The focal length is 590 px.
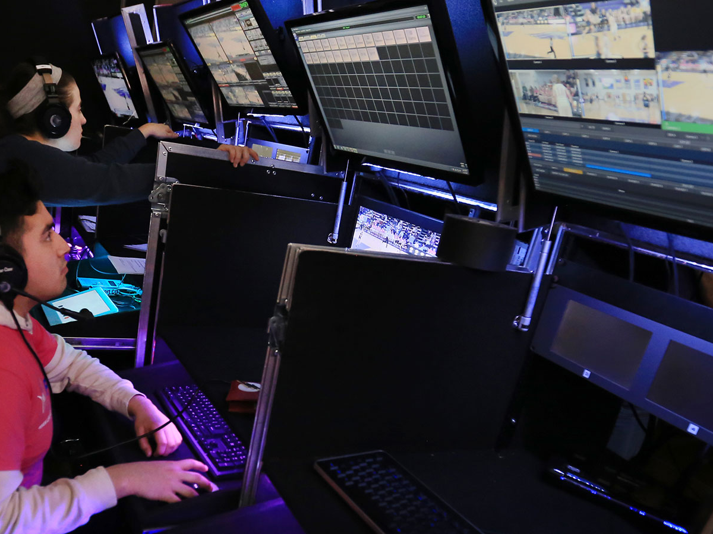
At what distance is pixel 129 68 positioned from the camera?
3.38 m

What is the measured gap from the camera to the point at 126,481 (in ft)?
3.34

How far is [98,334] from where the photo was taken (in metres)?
1.61

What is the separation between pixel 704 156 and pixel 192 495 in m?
0.95

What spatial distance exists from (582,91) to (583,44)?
0.07m

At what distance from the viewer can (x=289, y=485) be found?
92cm

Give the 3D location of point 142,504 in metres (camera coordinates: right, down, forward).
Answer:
(-0.37, 0.41, 0.99)

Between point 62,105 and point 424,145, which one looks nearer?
point 424,145

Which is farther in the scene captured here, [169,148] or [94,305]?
[94,305]

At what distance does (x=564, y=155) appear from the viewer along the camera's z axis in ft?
3.45

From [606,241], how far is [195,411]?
2.98 feet

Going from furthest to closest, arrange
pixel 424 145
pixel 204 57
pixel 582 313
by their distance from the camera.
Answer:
pixel 204 57 > pixel 424 145 > pixel 582 313

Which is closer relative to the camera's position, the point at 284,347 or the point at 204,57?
the point at 284,347

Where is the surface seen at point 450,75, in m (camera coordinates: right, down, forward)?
(0.17, -0.36, 1.12)

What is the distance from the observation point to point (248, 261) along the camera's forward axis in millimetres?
1559

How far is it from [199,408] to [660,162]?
101 cm

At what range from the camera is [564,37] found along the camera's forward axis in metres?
0.90

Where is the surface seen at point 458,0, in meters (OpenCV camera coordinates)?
(0.21, -0.56, 1.27)

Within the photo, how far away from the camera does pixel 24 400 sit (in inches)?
37.4

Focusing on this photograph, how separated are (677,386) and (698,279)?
0.83 feet

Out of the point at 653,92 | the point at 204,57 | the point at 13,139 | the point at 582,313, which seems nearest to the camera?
the point at 653,92

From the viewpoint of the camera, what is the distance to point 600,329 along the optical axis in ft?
3.45

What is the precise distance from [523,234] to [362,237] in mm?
548
